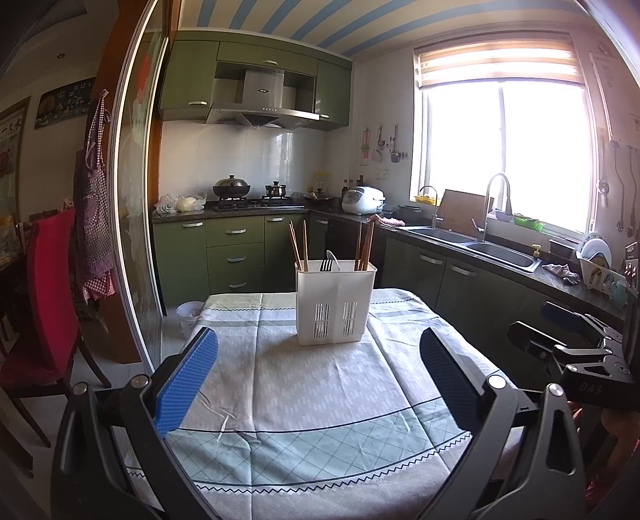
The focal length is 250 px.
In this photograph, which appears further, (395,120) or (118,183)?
(395,120)

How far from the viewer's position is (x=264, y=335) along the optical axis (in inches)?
19.25

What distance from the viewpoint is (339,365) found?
1.361 feet

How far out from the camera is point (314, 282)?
42.1 cm

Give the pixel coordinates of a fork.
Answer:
(326, 265)

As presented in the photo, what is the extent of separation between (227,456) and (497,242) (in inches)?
63.31

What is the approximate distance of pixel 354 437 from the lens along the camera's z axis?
0.268m

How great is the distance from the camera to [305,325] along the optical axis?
1.478ft

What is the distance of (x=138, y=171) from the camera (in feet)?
3.518

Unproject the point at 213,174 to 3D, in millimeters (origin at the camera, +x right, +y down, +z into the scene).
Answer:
(-976, -817, 2041)

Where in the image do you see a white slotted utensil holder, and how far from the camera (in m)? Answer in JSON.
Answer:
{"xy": [335, 306], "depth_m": 0.446}

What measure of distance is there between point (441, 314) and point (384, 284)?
0.417 metres

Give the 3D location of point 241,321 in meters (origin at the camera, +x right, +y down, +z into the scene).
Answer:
(-0.175, 0.135, 0.533)

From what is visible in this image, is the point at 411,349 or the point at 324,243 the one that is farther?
the point at 324,243

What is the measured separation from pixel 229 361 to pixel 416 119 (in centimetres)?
204.5

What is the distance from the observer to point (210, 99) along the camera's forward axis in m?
1.488

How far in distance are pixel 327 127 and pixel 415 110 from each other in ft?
3.197

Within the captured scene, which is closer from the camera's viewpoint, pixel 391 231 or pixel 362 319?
pixel 362 319

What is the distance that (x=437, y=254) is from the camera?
1.067 meters
